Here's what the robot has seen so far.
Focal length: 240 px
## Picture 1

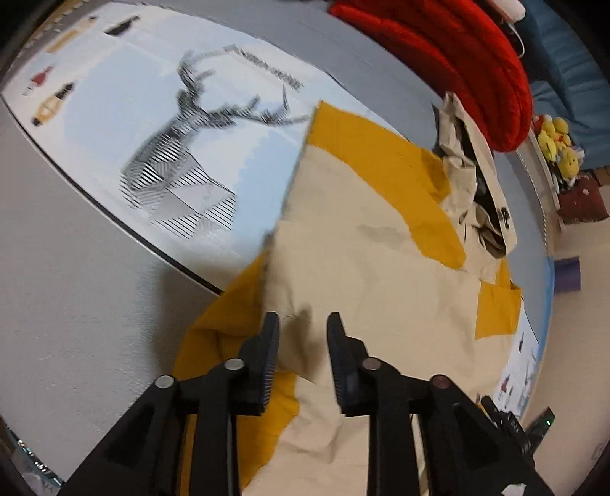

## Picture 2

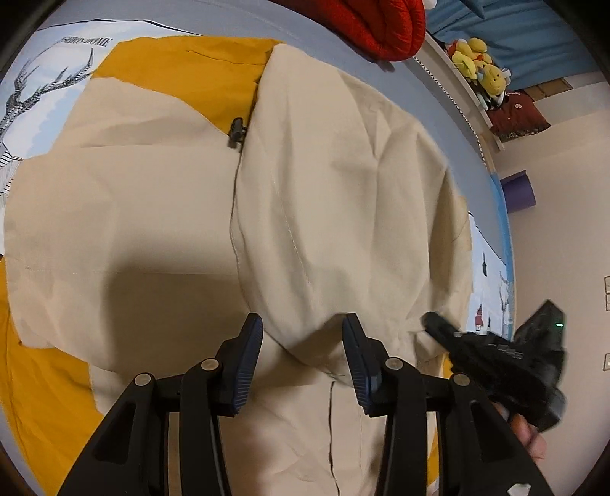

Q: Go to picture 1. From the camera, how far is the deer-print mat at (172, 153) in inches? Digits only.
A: 7
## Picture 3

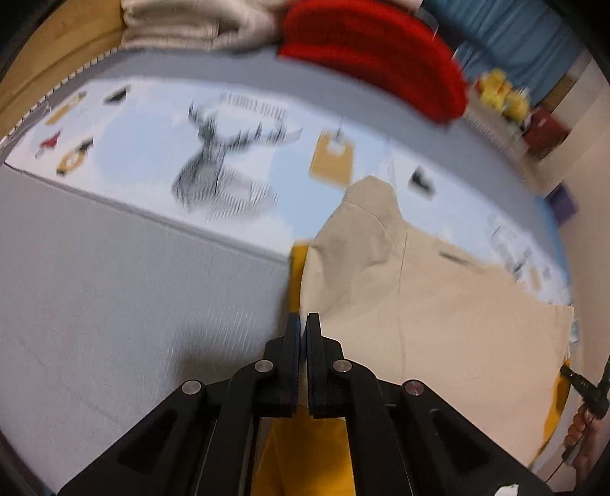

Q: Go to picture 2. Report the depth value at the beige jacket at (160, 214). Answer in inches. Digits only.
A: 5
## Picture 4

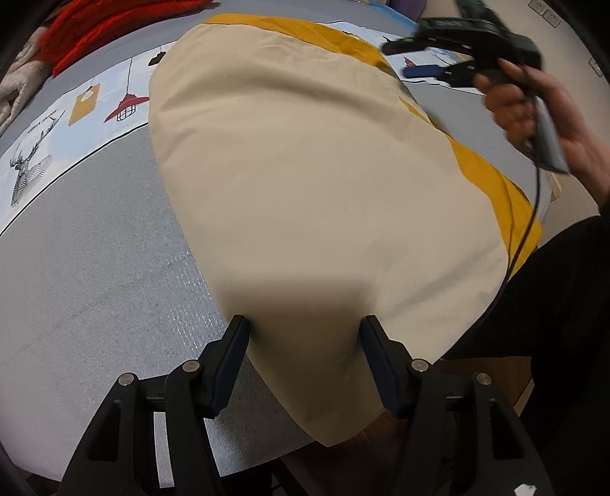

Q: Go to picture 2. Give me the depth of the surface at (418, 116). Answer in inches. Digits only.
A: 17
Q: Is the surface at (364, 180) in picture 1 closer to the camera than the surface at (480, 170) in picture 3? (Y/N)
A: Y
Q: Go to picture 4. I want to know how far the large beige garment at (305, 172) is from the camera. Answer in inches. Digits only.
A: 6
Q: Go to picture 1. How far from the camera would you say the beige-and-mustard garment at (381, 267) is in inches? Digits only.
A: 9
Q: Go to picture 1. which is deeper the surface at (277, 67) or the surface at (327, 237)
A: surface at (277, 67)
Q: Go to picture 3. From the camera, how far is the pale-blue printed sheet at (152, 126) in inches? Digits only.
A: 10
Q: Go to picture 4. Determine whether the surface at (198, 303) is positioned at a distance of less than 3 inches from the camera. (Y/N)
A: N
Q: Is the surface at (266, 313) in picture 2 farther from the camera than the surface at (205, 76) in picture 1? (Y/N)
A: N
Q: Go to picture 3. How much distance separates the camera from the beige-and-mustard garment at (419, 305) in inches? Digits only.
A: 9
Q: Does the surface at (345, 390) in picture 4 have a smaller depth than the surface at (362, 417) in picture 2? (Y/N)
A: Y
